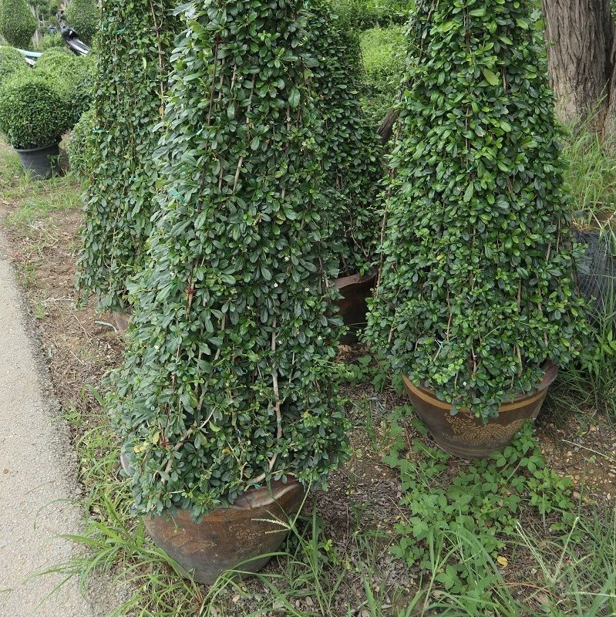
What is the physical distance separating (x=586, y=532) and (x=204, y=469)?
1.73 m

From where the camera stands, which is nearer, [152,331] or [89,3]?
[152,331]

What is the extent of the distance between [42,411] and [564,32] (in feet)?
14.6

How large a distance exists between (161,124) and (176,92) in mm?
198

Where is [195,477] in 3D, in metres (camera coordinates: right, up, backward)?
(-0.41, -0.62, -2.16)

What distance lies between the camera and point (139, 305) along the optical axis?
2338 mm

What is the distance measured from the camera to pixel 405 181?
282 cm

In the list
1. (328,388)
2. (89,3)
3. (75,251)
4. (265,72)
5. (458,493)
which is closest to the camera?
(265,72)

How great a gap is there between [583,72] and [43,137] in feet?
19.1

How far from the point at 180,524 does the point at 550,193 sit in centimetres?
213

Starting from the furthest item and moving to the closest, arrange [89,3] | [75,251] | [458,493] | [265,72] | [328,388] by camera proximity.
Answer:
[89,3], [75,251], [458,493], [328,388], [265,72]

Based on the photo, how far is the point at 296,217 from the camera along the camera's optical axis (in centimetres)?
208

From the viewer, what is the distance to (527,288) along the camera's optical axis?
278cm

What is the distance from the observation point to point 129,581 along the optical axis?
7.86ft

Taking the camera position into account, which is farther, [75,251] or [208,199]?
[75,251]

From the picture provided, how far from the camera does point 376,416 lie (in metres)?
3.38

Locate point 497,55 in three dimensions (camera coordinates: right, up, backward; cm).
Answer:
(79, 106, -247)

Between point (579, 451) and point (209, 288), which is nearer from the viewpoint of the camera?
point (209, 288)

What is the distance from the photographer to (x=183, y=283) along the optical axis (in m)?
2.06

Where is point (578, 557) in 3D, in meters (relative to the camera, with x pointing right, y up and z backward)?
(1.16, -1.07, -2.54)

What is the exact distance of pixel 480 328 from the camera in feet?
8.85

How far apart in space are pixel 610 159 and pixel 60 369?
382 centimetres

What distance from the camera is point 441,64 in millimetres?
2516
